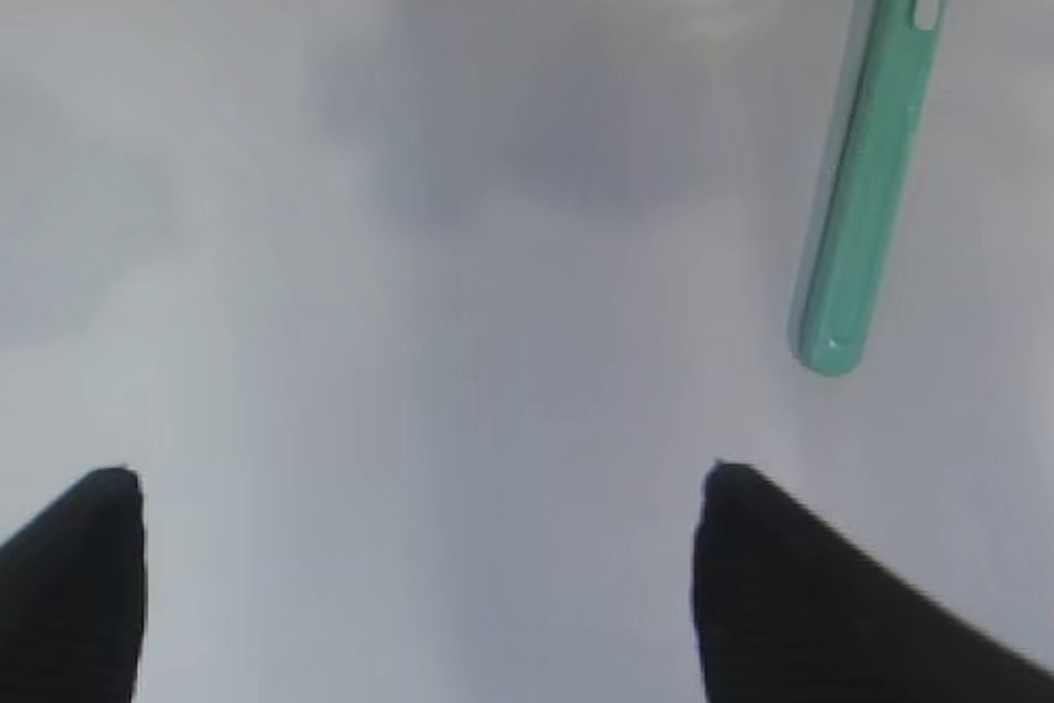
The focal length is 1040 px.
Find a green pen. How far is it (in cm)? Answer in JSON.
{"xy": [877, 157], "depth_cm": 27.0}
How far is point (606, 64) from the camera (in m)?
0.271
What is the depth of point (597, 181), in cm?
27.1
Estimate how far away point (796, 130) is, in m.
0.277
